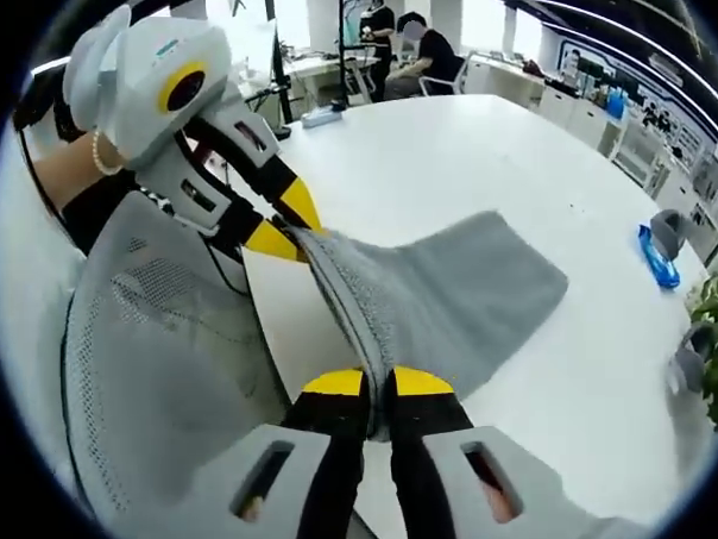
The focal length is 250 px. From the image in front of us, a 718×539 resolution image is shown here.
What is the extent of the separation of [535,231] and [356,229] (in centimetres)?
29.4

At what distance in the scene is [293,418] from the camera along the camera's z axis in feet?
0.222

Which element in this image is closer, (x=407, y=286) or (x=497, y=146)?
(x=407, y=286)

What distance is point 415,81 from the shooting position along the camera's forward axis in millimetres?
1648

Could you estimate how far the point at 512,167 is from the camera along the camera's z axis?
45.5 cm

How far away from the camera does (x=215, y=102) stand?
4.42 inches

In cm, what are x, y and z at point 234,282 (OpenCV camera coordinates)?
(-16.5, 1.9, 30.7)

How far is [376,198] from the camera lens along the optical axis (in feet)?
1.320

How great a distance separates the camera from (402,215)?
14.67 inches

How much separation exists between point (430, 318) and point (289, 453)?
224 millimetres

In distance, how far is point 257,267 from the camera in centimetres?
33.5

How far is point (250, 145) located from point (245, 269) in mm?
237

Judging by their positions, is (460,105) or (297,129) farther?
(460,105)

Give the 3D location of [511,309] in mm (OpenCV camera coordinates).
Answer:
(181, 50, 258)

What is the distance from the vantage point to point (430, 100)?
748 mm

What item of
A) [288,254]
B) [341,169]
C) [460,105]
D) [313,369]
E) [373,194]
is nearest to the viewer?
[288,254]

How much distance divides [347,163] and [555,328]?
0.463 metres

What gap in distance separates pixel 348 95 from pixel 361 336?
2627mm

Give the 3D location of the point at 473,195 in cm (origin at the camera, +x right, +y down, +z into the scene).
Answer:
(20.0, -12.8, 39.5)

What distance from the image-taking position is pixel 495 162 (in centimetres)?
46.4

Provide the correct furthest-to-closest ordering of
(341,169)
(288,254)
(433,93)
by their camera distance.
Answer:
(433,93)
(341,169)
(288,254)

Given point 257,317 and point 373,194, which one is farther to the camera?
point 373,194

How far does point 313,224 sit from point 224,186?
68 millimetres
